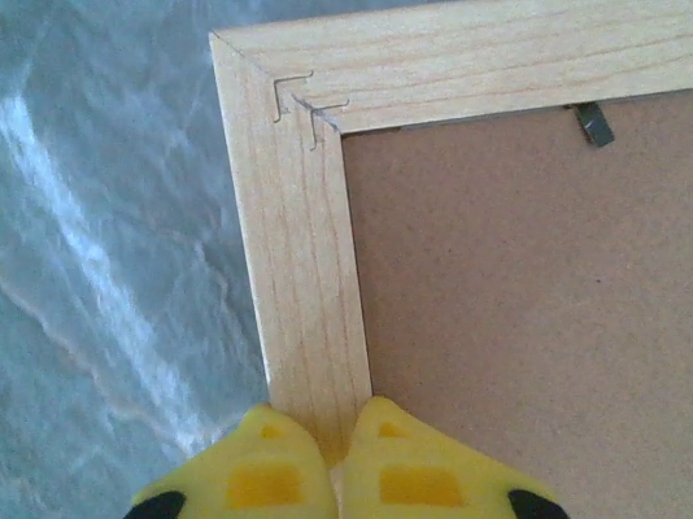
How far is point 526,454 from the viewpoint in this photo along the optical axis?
0.392ft

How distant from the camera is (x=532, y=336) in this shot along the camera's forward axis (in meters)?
0.113

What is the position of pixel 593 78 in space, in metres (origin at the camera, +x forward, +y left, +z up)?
(0.094, -0.047, 0.034)

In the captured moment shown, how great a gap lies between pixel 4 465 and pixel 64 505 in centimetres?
1.7

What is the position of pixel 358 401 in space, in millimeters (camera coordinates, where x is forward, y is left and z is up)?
(103, -2, -29)

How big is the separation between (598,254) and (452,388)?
0.142 feet

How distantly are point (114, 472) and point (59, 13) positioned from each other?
0.331 feet

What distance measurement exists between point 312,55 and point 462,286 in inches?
2.19

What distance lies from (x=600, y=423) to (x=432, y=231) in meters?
0.062

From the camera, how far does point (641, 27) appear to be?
9.2 cm

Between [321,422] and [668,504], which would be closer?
[321,422]

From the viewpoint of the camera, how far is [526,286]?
0.360 ft

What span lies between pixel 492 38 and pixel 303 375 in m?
0.072

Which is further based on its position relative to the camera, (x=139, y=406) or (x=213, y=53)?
(x=139, y=406)

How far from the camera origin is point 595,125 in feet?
0.331

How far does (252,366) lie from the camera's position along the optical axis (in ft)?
0.379

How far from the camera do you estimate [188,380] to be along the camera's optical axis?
115 millimetres

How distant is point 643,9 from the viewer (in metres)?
0.091

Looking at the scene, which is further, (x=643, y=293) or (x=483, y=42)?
(x=643, y=293)

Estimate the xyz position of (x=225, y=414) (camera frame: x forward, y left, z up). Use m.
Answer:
(0.118, 0.028, -0.036)

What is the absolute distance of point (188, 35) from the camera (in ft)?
0.325
